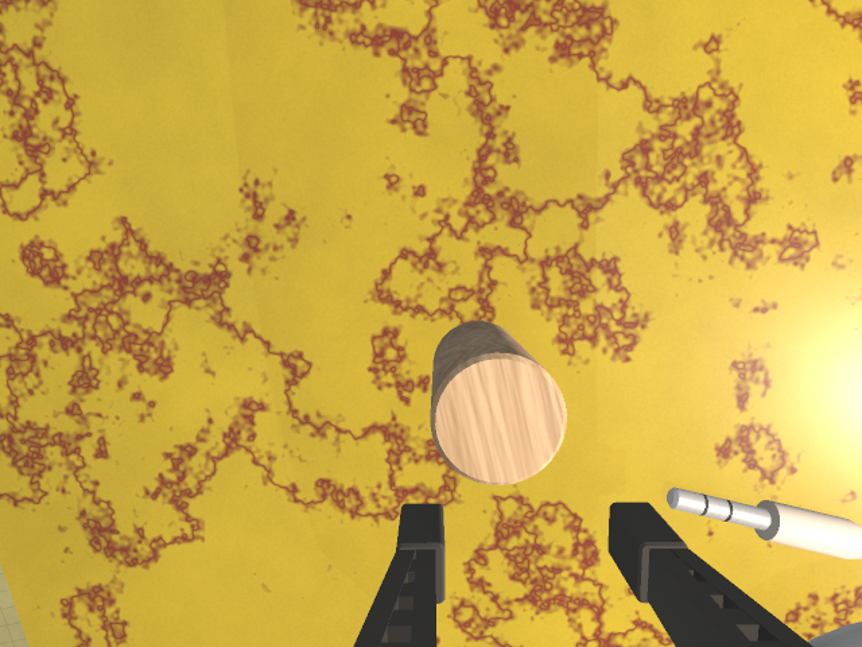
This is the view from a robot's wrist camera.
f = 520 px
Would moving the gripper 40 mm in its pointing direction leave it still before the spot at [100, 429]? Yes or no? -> Yes.
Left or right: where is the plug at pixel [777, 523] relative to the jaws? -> Right.
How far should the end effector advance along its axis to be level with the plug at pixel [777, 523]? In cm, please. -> ~4.0 cm.
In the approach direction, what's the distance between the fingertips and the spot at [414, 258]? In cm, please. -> ~5.3 cm.
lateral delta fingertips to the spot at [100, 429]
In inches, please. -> 4.9 in left.
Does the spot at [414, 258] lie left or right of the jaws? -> Left.
